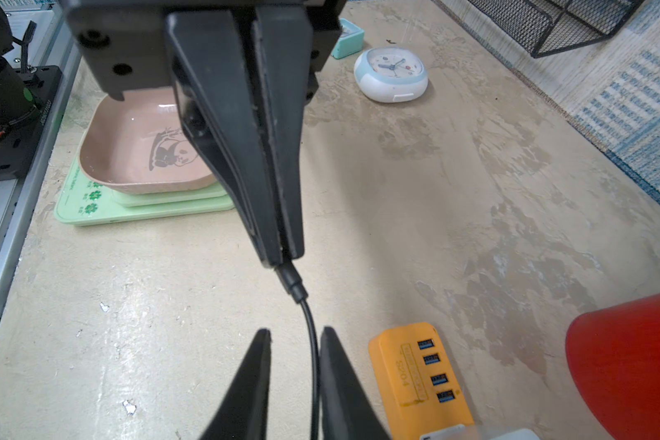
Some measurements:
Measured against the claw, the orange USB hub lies right.
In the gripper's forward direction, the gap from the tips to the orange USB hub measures 5 centimeters.
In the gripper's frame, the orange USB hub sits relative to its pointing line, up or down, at 13 centimeters down.
